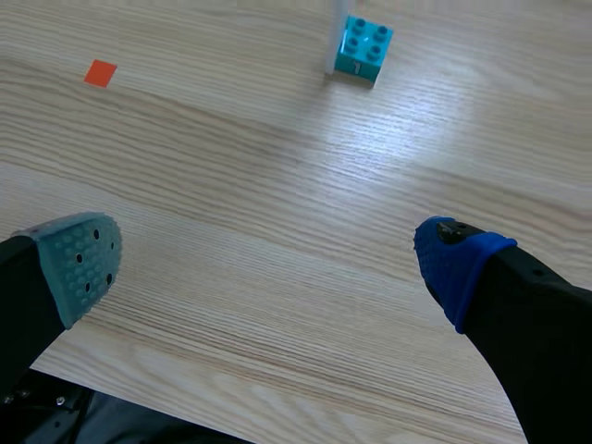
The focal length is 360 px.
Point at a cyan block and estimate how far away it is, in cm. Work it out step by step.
Position in the image: (363, 50)
Endpoints: (342, 41), (385, 55)
Span in the image = √((385 − 342)² + (55 − 41)²) = 45 px
True span ≈ 3.2 cm
Depth = focal length × true span / span in the image = 360 × 3.2 / 45 = 25.6 cm
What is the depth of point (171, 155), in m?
0.26
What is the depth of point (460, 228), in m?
0.10
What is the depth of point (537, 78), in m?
0.27
